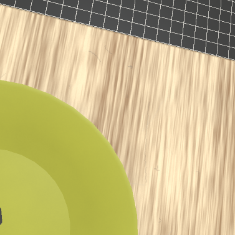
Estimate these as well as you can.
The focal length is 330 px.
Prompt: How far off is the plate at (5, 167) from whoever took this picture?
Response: 0.222 m or so.

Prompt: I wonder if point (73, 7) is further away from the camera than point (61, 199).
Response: yes

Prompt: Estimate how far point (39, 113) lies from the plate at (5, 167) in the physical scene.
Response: Around 0.041 m.

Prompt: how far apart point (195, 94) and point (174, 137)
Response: I get 0.040 m.

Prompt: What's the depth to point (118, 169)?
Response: Close to 0.218 m.

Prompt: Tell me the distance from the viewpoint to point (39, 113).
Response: Looks like 0.218 m.

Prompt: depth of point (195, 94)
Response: Point (195, 94) sits about 0.262 m away.

